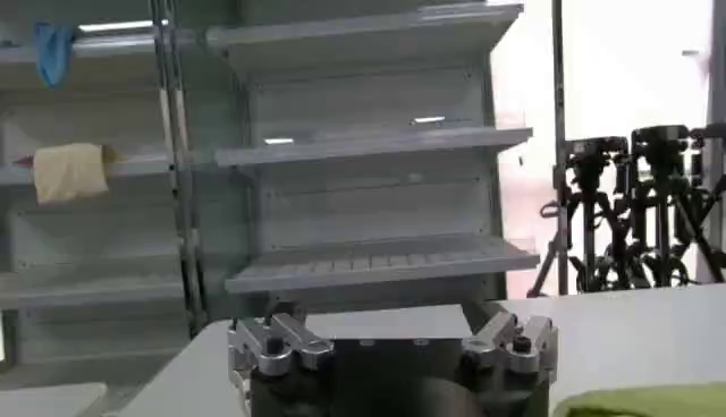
Input: Using depth, how far is point column 366, row 263 from point column 346, row 332? Reply in plain English.
Output: It's about 63.2 centimetres.
Input: Work out which of point column 635, row 169 and point column 346, row 332 is closer to the camera. Reply in plain English.
Output: Should be point column 346, row 332.
Input: Which is nearer in depth, point column 533, row 226 or point column 614, row 312? Reply in plain English.
Output: Point column 614, row 312 is in front.
